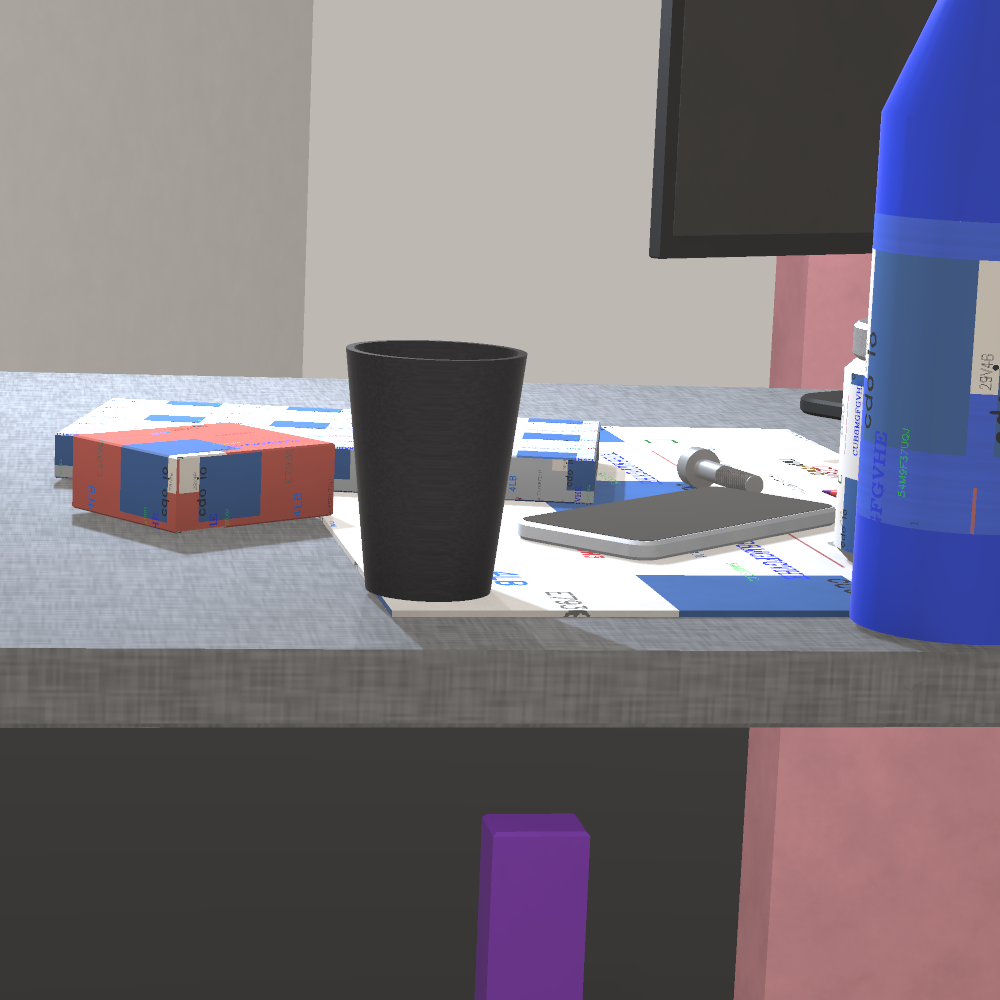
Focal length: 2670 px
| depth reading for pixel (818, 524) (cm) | 118.1 |
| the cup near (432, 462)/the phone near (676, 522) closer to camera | cup |
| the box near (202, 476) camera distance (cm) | 111.1 |
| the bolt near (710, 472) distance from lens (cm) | 126.3 |
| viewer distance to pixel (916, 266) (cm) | 94.2 |
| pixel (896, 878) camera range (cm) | 254.7 |
